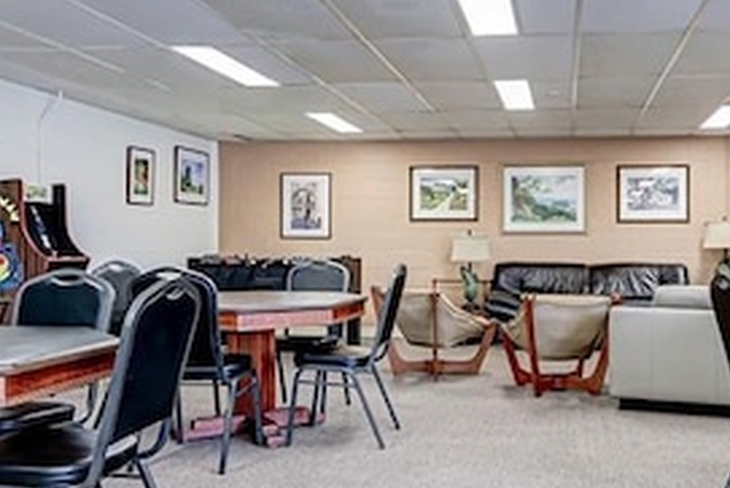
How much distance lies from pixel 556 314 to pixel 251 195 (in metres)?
5.41

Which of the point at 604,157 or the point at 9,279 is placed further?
the point at 604,157

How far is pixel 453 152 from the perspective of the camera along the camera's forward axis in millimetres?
9181

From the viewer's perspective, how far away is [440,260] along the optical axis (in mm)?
9247

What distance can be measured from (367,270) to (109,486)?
6.03 metres

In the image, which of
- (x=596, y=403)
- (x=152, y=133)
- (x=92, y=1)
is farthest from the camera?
(x=152, y=133)

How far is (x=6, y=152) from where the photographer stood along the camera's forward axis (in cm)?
657

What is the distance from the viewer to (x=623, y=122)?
24.8 ft

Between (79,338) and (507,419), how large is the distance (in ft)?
9.35

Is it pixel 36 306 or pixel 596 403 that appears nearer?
pixel 36 306

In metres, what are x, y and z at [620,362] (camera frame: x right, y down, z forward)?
(1.66, 0.76, 4.75)

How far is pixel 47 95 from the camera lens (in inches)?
271

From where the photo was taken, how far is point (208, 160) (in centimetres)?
964

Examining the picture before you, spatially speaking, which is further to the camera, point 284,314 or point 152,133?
point 152,133

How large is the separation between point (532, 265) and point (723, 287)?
5.90m

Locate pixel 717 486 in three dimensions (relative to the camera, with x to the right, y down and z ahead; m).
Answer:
(1.58, 1.08, 3.23)

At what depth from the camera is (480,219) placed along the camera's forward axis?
29.9 ft

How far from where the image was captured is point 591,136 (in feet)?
28.0

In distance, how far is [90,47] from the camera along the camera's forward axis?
524 cm

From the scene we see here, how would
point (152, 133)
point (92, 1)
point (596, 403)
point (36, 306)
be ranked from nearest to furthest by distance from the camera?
point (36, 306) < point (92, 1) < point (596, 403) < point (152, 133)

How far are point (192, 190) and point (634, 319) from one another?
5.99 meters

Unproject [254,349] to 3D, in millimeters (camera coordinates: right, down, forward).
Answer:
(-597, 603, 4534)

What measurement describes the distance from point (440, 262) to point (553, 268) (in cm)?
140
